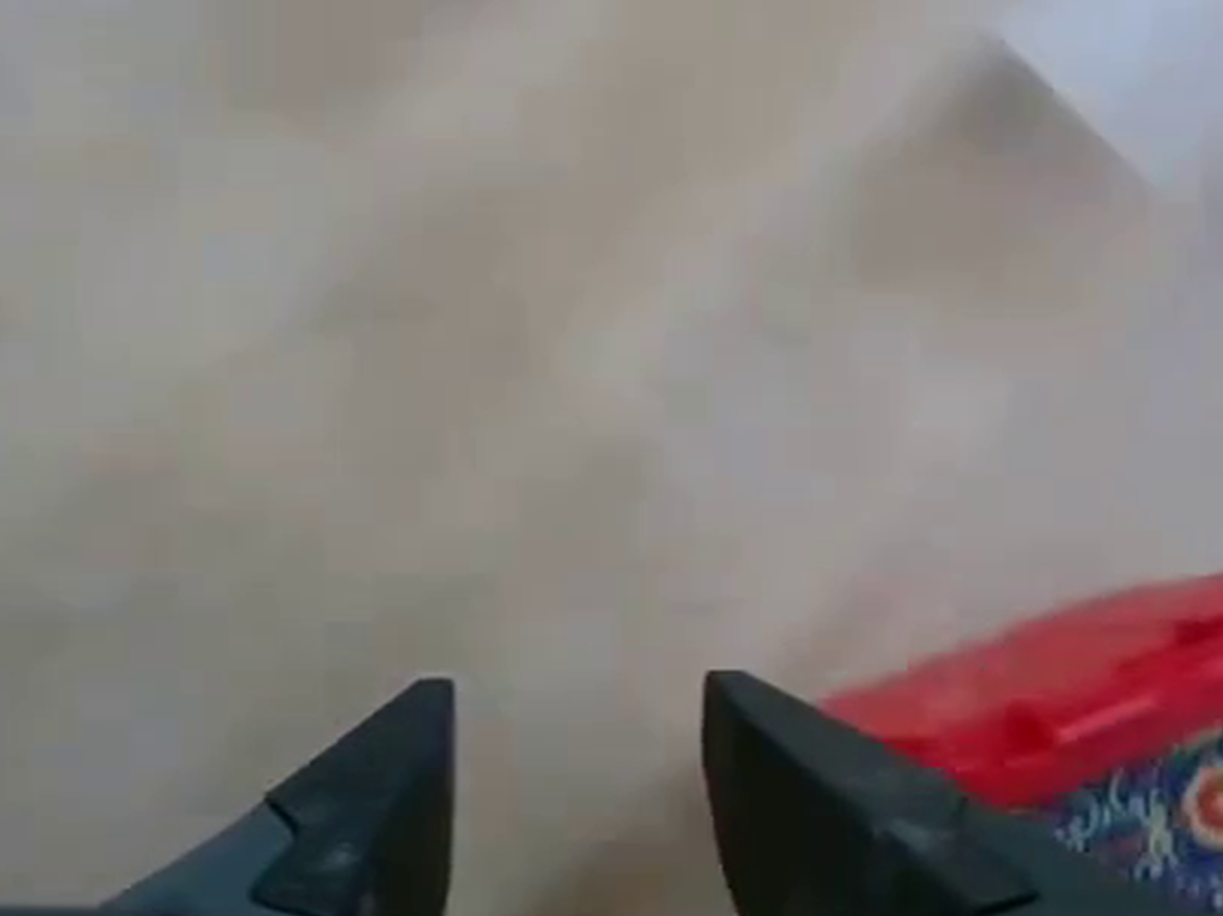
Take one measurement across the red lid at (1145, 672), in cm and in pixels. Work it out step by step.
True size ≈ 2.3 cm
Opposite edges: (1115, 594), (1173, 744)
Size in pixels = √((1173 - 1115)² + (744 - 594)²) = 161 px
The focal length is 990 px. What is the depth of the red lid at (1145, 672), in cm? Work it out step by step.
Depth = focal length × true size / size in pixels = 990 × 2.3 / 161 = 14.1 cm
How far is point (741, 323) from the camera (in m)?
0.145
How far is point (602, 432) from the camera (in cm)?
14.0
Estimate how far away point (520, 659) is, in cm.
13.4
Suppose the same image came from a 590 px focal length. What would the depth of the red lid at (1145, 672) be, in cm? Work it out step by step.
Depth = focal length × true size / size in pixels = 590 × 2.3 / 161 = 8.4 cm
